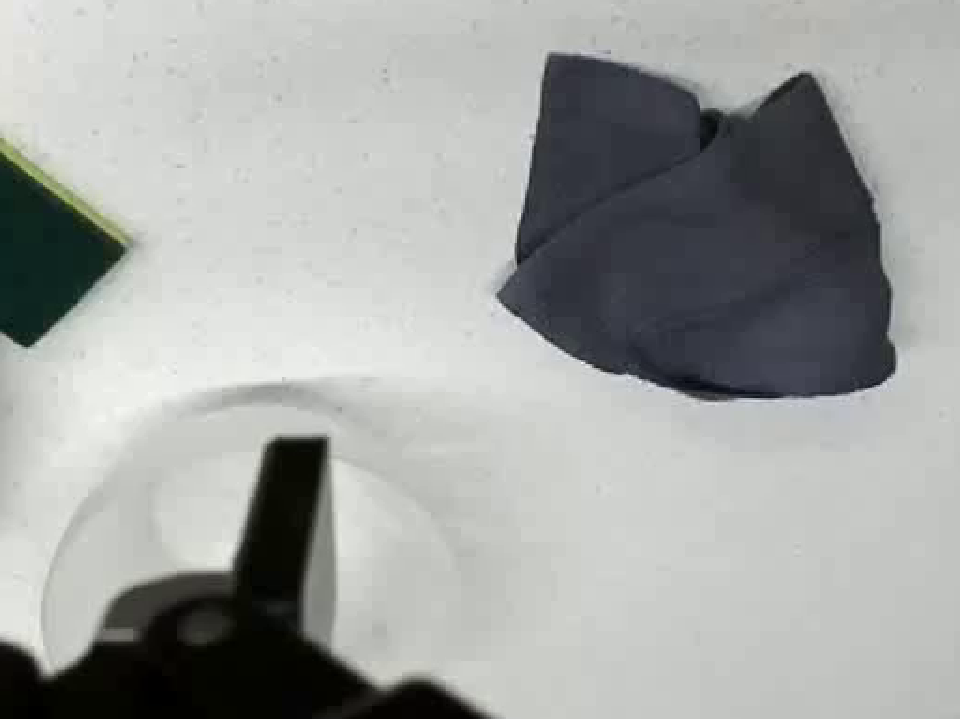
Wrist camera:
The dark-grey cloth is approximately 168 millimetres in width.
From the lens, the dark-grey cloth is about 640 millimetres away.
